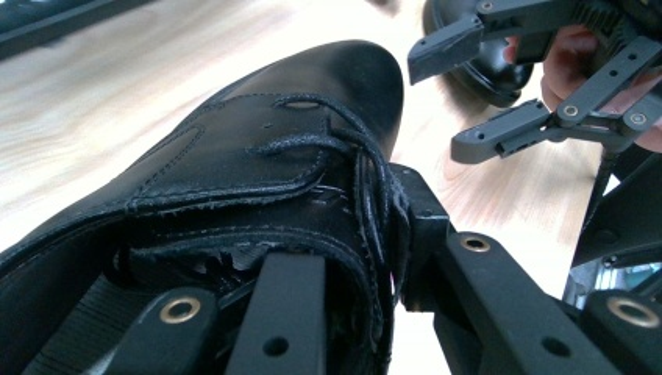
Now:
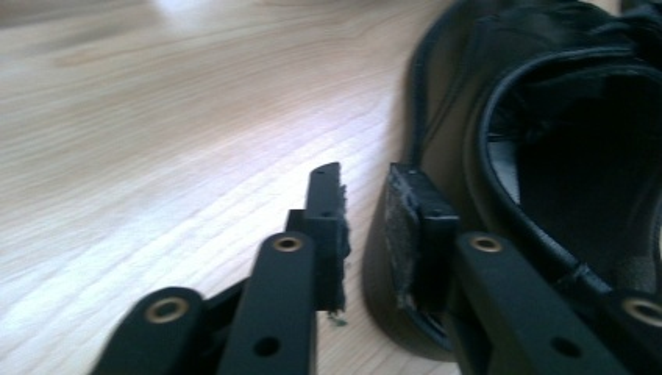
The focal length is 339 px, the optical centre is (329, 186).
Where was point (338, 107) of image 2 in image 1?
hidden
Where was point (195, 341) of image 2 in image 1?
on the gripper
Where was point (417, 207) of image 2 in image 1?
on the gripper
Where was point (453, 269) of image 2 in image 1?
on the gripper
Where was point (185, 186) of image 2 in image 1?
out of view
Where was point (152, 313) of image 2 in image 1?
on the gripper
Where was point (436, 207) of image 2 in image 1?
on the gripper
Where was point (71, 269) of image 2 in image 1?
out of view
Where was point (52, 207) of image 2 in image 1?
out of view
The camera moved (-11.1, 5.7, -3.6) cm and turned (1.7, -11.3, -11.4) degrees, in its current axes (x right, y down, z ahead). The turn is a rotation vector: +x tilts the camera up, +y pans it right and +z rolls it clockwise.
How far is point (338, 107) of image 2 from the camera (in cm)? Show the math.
Match in image 1: hidden, so can't triangulate
Depth ≈ 20.5 cm
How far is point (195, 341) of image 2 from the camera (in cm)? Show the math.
Match in image 1: it moves with the camera, so can't triangulate
Depth ≈ 5.6 cm
